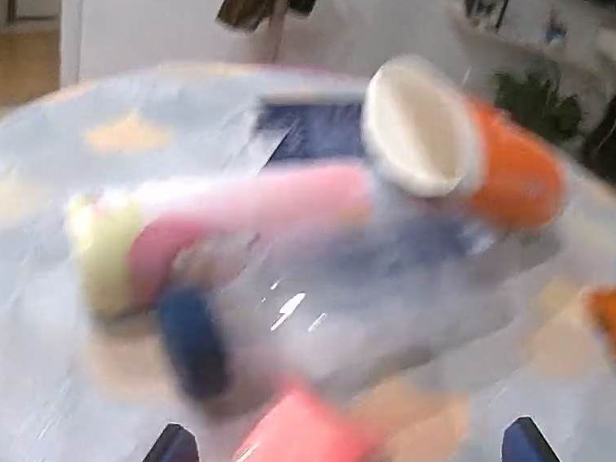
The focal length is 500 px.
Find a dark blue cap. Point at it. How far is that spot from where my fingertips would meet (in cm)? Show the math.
Where the fingertips would meet: pixel (350, 432), depth ≈ 13.1 cm
Dark blue cap: pixel (187, 326), depth ≈ 15.2 cm
Ahead = object depth - fingertip depth = 15.2 - 13.1 = 2.1 cm
Right of the fingertips ≈ -5.1 cm
Down from the fingertips ≈ -2.7 cm
Total distance = √(ahead² + right² + down²) = √(2.1² + (-5.1)² + (-2.7)²) = 6.1 cm
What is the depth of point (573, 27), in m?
1.864
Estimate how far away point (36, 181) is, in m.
0.234
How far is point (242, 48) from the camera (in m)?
1.567
